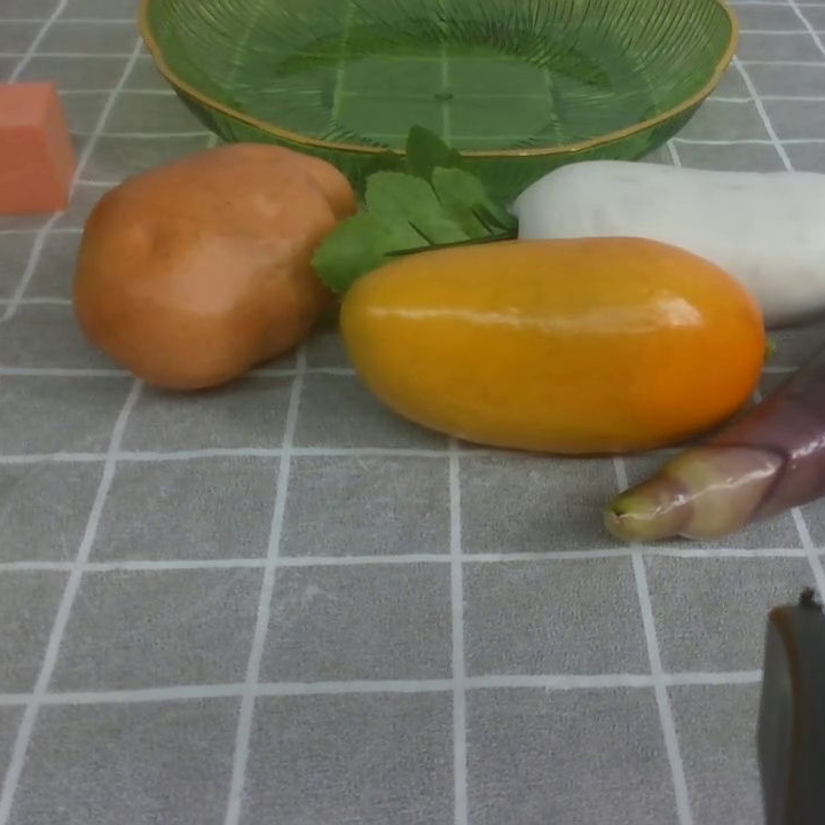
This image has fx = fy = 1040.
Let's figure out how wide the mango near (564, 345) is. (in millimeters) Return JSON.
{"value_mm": 58}
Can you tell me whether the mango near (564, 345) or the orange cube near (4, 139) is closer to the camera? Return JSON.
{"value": "mango"}
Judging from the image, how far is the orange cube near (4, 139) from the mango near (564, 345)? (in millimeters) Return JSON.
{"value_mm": 232}
